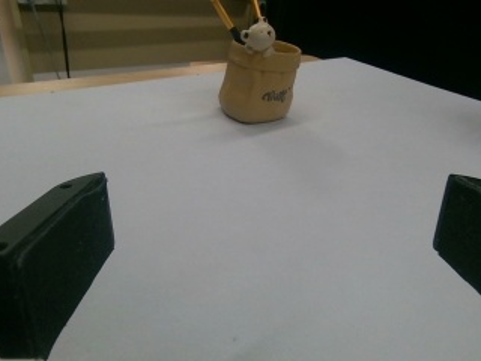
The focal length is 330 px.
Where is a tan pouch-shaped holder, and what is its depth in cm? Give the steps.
Pixel: (256, 92)
Edges: (224, 74), (292, 88)
Size in pixels = sqrt((292 - 224)^2 + (88 - 74)^2) = 69 px
Real size: about 7.6 cm
Depth = focal length * real size / size in pixels = 330 * 7.6 / 69 = 36.3 cm
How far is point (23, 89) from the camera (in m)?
0.414
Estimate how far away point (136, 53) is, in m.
1.616
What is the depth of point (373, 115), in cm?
44.0
